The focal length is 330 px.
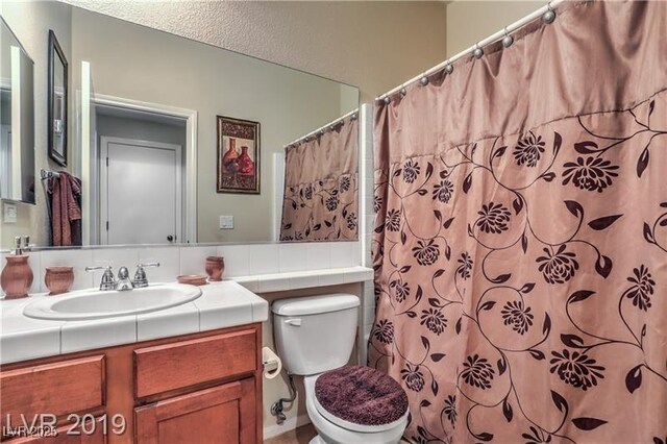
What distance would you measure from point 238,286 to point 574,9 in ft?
5.05

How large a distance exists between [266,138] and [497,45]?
43.8 inches

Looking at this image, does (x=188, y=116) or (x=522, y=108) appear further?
(x=188, y=116)

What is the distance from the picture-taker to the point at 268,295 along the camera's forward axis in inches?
63.5

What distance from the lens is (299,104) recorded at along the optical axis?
1.81 metres

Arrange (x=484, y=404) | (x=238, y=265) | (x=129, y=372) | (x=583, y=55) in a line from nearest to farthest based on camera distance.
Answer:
1. (x=129, y=372)
2. (x=583, y=55)
3. (x=484, y=404)
4. (x=238, y=265)

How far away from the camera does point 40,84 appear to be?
4.04ft

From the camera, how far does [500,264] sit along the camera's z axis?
1.27 meters

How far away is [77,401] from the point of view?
0.82 meters

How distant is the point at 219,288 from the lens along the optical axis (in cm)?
128

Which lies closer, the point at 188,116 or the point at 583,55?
the point at 583,55

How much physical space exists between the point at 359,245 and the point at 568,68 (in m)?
1.25

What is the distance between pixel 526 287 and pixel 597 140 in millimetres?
531

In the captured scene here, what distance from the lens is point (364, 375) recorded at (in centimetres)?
143

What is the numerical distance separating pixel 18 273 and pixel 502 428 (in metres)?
1.81

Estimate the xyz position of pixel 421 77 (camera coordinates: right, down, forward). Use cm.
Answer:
(44, -72, 164)

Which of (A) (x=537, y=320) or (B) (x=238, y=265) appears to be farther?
(B) (x=238, y=265)

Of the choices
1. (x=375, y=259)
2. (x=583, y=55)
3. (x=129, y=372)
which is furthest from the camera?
(x=375, y=259)

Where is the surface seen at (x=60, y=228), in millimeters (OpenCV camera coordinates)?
(-1049, 26, 1266)

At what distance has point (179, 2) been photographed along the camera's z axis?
153cm

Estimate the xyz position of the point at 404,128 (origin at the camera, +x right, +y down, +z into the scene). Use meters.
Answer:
(0.38, -0.50, 1.75)

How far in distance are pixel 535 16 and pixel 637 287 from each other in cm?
96

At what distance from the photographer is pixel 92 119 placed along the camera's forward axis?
133 cm
